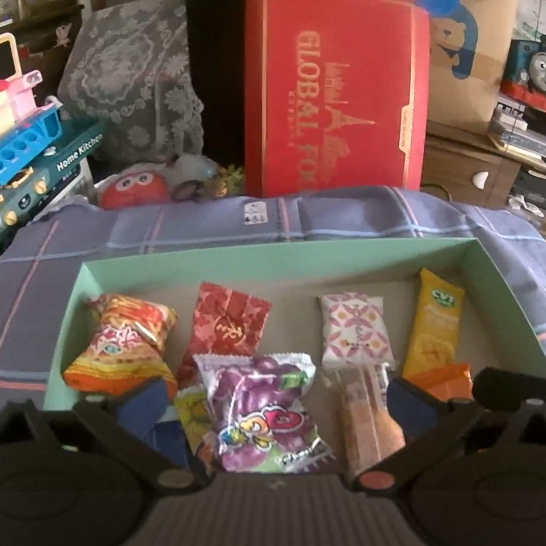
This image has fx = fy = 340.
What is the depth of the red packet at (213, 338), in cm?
26.4
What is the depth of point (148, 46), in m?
0.719
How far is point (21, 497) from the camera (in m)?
0.043
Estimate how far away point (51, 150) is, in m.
0.672
